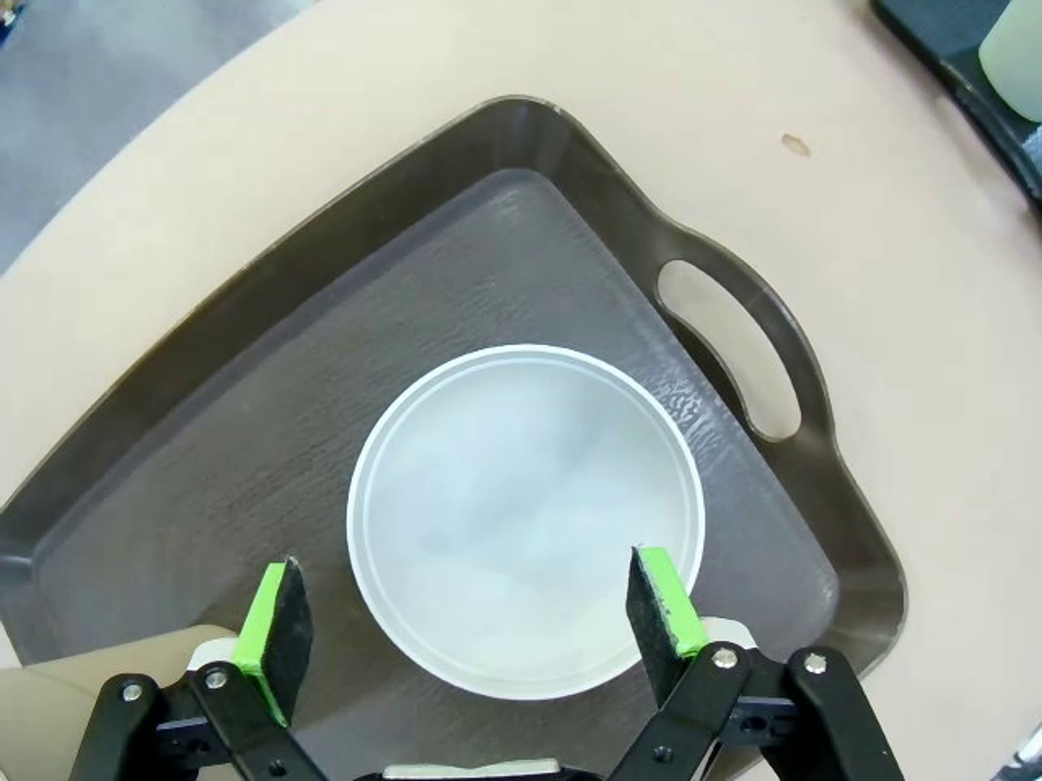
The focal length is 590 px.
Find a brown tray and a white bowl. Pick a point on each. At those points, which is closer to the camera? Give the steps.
Brown tray: at (783, 334), depth ≈ 20.3 cm
White bowl: at (521, 503), depth ≈ 22.6 cm
Depths: 20.3 < 22.6
Closer: brown tray
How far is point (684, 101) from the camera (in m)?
0.256
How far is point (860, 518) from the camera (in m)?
0.205
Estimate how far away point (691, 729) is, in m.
0.077
